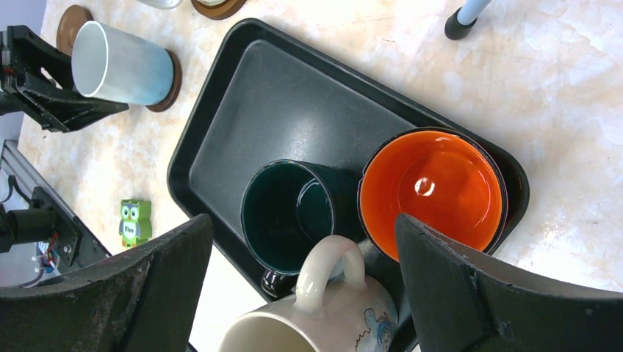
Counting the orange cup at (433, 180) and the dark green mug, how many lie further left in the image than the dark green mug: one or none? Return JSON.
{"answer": "none"}
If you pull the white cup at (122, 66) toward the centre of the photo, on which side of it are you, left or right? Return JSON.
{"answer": "right"}
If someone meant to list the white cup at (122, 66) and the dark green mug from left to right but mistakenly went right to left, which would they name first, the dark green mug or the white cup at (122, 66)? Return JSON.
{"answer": "the dark green mug"}
